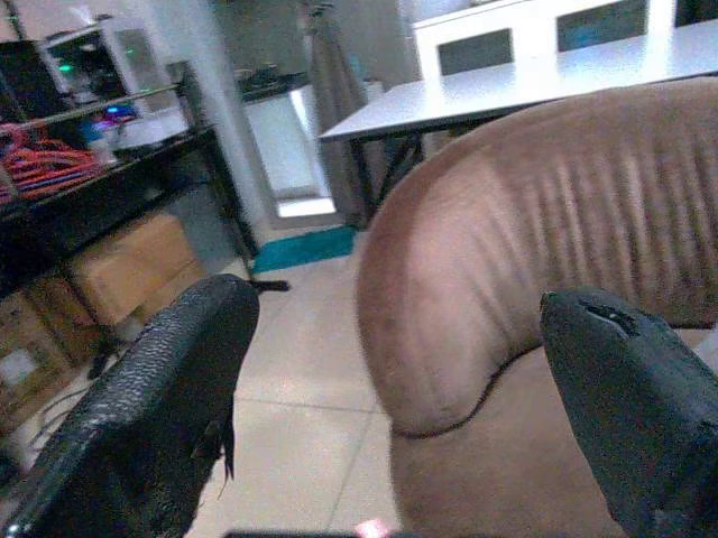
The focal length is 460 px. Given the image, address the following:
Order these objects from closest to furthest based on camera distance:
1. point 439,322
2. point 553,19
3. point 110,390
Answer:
point 110,390 → point 439,322 → point 553,19

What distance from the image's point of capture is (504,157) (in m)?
0.742

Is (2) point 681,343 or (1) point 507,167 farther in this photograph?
(1) point 507,167

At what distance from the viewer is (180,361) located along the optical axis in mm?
67

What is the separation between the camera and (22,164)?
1.196 metres

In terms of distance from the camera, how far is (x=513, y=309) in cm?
73.6

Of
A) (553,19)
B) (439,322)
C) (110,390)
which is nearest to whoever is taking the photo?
(110,390)

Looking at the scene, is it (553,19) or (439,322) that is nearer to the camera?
(439,322)

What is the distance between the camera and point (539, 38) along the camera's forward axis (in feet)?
4.478

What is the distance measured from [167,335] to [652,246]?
800 mm

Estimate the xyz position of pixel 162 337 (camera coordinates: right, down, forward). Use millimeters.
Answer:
(-31, 10, 68)

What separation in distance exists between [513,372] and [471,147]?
378 millimetres

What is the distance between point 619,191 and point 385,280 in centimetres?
40.5

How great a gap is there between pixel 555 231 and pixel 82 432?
2.492ft

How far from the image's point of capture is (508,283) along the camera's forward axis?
72.6cm

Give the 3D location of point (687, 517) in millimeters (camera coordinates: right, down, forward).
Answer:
(42, 32, 60)

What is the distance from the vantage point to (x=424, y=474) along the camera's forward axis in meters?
0.620

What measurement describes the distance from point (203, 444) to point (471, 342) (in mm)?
627

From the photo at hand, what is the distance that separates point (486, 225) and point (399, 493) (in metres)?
0.411

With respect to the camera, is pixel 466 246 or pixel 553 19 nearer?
pixel 466 246

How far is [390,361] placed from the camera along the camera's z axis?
0.609 metres

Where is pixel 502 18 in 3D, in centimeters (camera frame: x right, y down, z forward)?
(40.5, -75.6, 136.1)

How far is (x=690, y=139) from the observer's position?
0.688m
